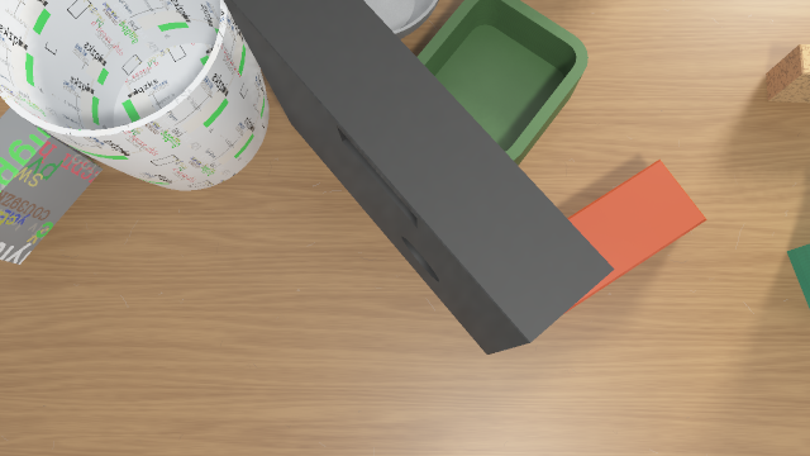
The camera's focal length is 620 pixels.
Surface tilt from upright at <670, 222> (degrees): 90 deg
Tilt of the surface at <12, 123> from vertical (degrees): 90 deg
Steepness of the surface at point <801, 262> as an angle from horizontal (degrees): 90 deg
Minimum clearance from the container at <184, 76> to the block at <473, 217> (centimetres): 0.6 cm
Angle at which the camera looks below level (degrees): 77 deg
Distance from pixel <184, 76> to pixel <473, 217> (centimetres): 24.4 cm
